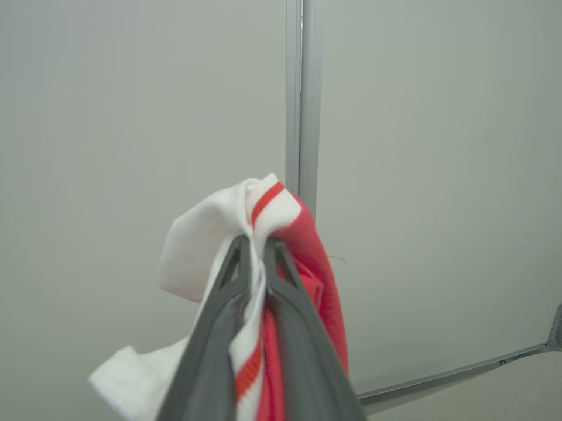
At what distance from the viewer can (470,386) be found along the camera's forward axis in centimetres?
48.8

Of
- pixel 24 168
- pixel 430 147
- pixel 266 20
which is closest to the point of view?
pixel 24 168

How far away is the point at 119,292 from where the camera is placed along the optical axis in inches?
19.43

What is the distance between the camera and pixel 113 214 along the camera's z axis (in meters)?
0.468

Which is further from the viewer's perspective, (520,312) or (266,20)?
(520,312)

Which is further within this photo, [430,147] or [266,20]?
[430,147]

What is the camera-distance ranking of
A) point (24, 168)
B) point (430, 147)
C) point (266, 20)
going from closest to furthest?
point (24, 168), point (266, 20), point (430, 147)

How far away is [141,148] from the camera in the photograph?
468 mm

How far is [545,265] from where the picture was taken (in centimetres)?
77.7

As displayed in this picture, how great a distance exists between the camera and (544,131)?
0.657m

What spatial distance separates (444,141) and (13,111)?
29.21 inches

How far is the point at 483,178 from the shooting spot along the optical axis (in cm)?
63.3

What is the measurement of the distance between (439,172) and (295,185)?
0.303m

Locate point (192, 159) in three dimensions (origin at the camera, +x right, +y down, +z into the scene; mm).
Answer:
(-158, -92, 505)

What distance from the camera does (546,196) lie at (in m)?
0.711

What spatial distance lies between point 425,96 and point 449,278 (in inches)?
16.37

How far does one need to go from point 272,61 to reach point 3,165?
0.460 meters

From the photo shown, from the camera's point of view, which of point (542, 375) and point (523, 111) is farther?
point (523, 111)

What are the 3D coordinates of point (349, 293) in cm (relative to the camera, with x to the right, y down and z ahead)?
(14.3, 17.4, 60.5)

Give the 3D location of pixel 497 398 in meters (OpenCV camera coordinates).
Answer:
(0.357, 0.310, 0.461)

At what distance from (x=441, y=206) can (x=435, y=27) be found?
0.343 metres

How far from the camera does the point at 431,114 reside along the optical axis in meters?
0.573

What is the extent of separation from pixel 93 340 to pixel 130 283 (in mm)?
128
